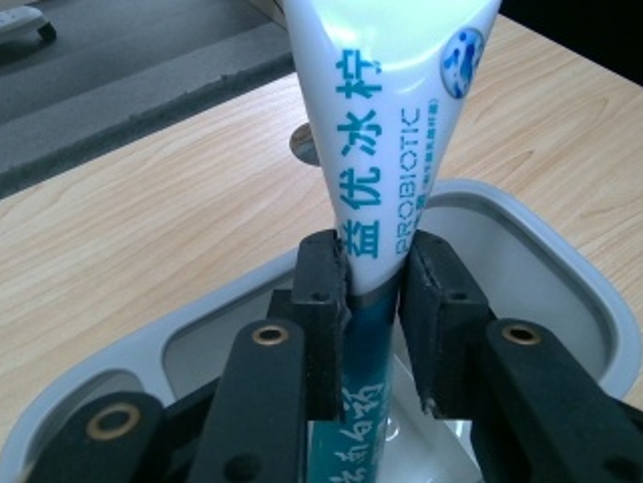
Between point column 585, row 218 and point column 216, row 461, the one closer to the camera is point column 216, row 461.
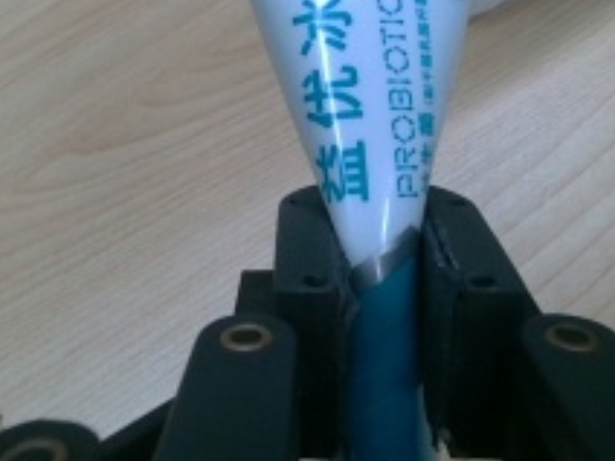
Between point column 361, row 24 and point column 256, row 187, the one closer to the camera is point column 361, row 24.
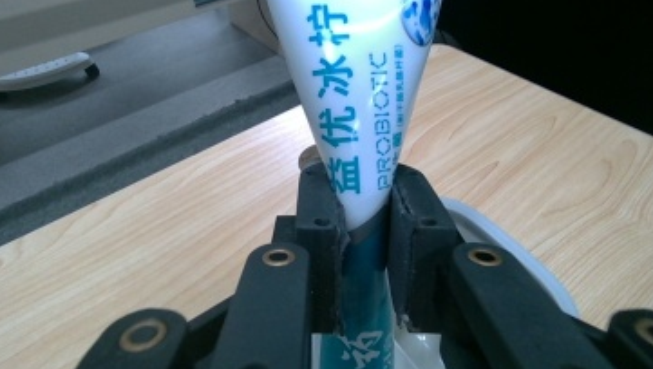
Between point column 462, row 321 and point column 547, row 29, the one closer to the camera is point column 462, row 321.
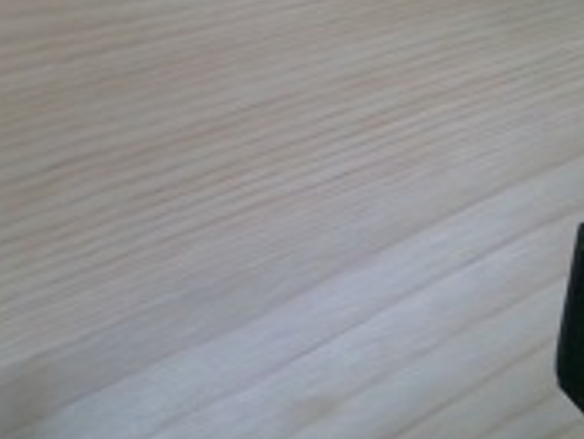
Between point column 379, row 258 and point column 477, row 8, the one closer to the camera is point column 379, row 258.
